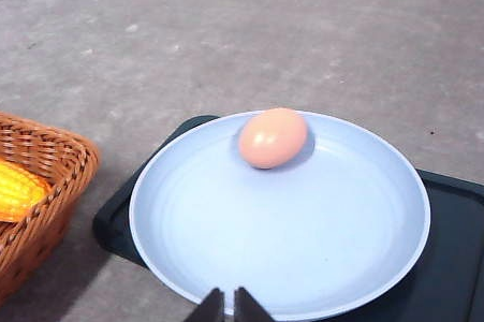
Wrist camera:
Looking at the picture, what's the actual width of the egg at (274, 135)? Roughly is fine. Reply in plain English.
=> Around 5 cm across.
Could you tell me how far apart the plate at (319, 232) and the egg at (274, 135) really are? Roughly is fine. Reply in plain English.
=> About 8 cm, straight-line.
